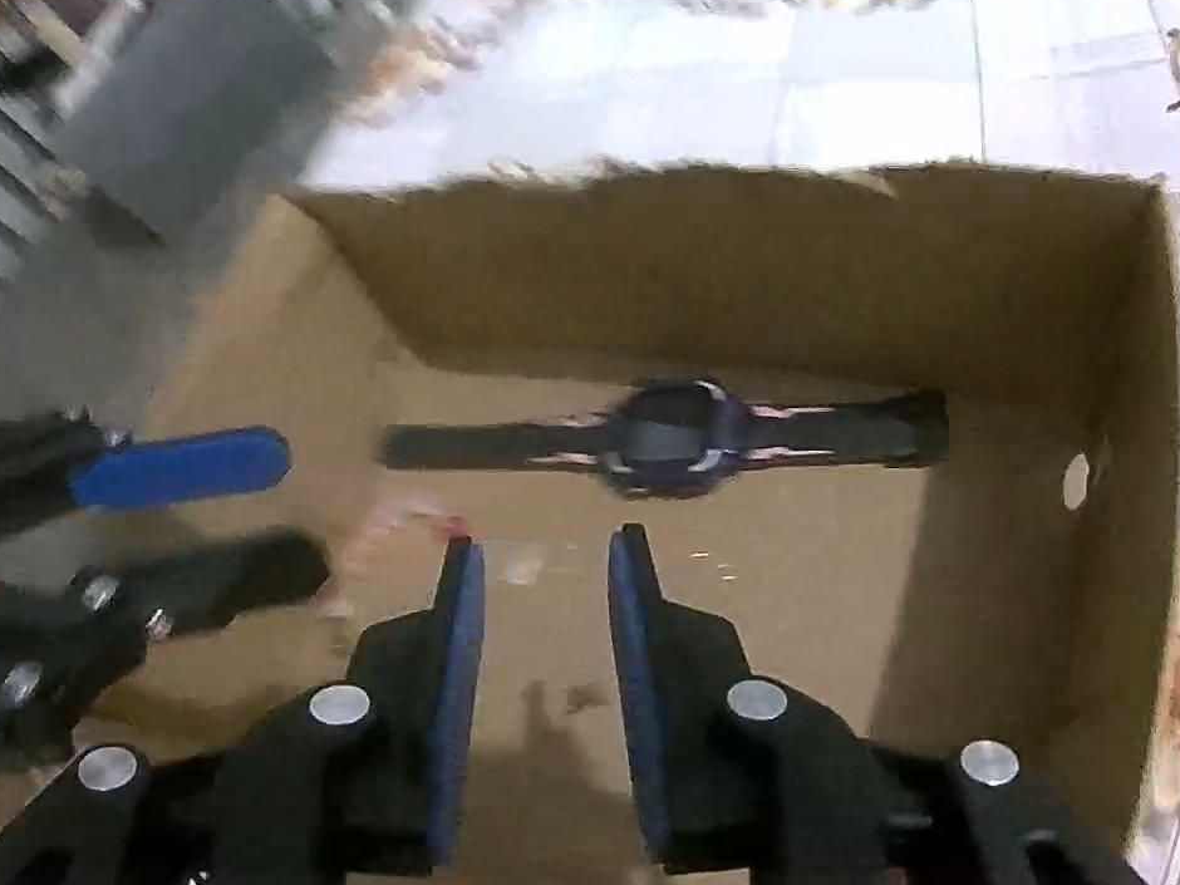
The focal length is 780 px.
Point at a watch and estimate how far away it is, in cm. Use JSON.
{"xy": [675, 438], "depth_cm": 27.4}
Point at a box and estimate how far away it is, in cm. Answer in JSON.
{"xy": [948, 603], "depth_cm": 21.4}
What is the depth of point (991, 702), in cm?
19.2
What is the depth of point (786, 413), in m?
0.266
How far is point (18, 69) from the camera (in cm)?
156.3
